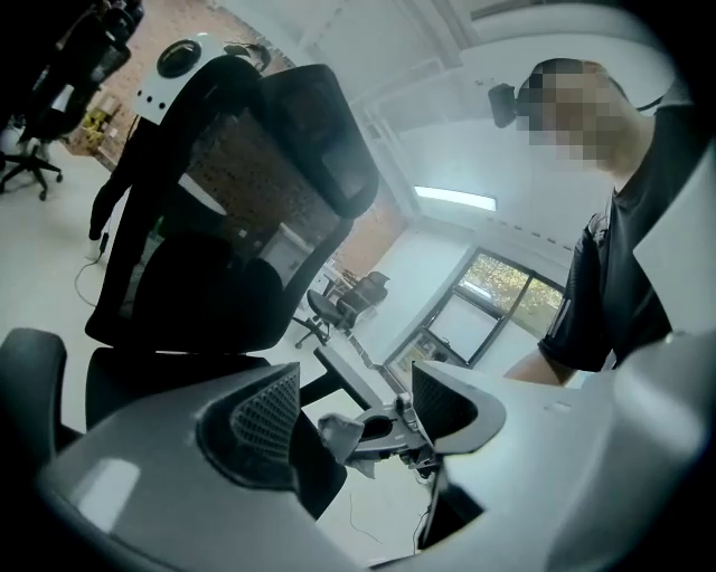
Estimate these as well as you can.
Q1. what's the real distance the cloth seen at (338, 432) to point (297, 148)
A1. 47.3 centimeters

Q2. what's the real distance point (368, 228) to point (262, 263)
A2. 278.1 centimeters

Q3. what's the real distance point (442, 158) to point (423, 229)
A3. 141.2 centimeters

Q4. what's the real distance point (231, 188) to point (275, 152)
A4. 10.7 centimeters

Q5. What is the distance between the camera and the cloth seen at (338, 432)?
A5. 17.6 centimeters

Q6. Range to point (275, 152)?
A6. 25.2 centimeters

